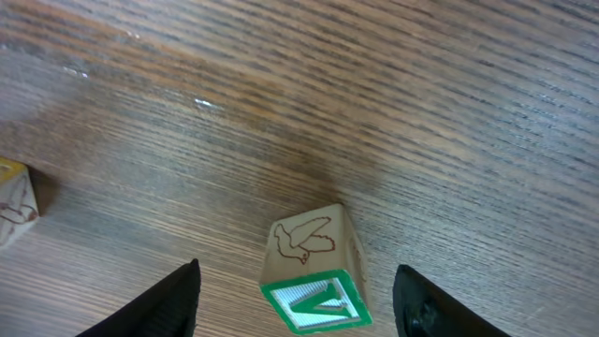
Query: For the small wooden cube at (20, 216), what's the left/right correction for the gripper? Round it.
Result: left 0.11 meters
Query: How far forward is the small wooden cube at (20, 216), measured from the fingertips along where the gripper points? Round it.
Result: 0.03 meters
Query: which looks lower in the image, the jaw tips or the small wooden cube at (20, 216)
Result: the jaw tips
